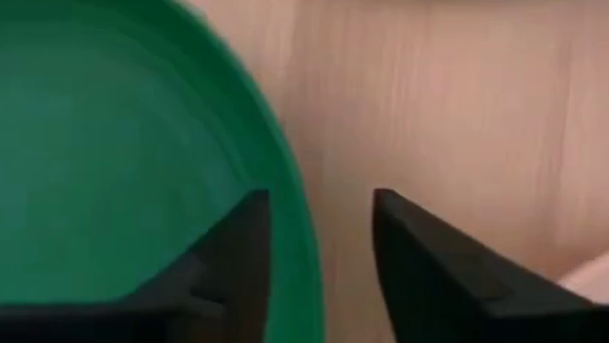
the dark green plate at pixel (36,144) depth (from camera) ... 16 centimeters
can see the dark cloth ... No
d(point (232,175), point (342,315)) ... 6 centimeters
